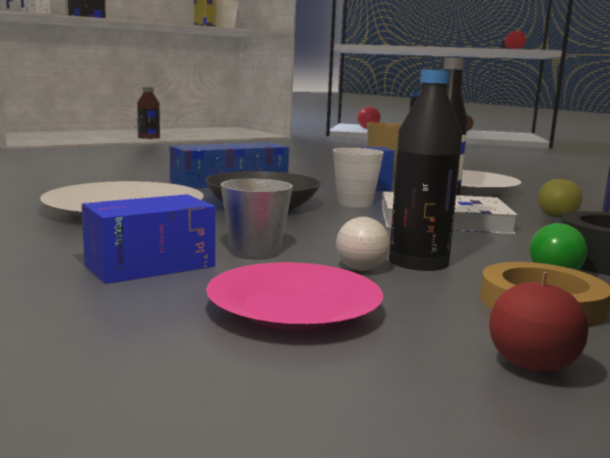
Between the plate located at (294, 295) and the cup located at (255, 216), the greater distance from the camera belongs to the cup.
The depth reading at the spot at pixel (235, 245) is 0.689m.
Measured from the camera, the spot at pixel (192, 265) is 0.641m away.
